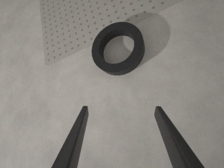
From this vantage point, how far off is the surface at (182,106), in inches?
8.5 in
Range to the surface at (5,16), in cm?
49.3 cm
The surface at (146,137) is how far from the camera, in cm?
22.7 cm
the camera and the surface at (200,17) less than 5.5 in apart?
no
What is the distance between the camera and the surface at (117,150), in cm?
24.0 cm
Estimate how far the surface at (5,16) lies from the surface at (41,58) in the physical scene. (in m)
0.311 m
